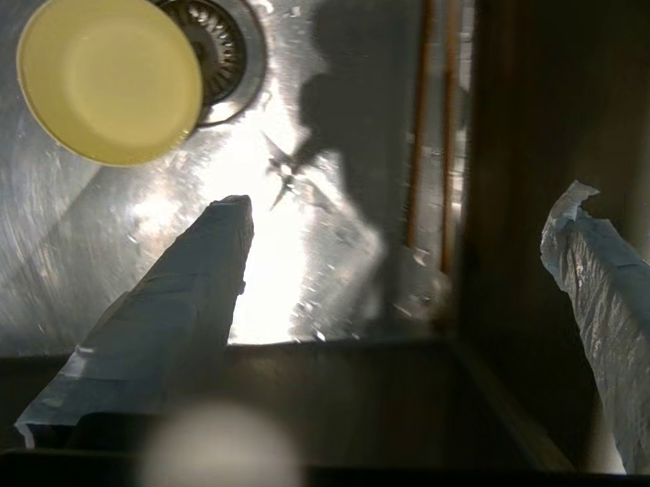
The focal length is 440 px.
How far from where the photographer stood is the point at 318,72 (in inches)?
13.89

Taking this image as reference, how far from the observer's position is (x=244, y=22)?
34.0cm

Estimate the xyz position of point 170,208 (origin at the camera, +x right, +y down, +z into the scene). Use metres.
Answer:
(-0.128, -0.029, 0.376)

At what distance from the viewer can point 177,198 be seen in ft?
1.231

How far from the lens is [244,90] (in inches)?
13.92

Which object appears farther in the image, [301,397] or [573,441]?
[301,397]

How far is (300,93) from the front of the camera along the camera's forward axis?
356 mm

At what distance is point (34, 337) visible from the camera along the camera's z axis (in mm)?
387

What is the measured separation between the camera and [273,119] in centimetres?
36.0

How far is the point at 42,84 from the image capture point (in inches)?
12.52

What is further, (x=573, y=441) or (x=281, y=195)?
(x=281, y=195)

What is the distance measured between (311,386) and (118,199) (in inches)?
8.75

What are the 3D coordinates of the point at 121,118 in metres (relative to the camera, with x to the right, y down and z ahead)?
(-0.150, -0.093, 0.337)

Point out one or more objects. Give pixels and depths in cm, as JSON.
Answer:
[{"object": "yellow-green bowl", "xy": [109, 82], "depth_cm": 33.1}, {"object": "round strainer drain", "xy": [213, 47], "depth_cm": 34.2}]

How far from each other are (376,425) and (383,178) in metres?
0.203

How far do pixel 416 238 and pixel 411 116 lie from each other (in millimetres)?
105

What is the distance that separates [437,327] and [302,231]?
0.500 feet
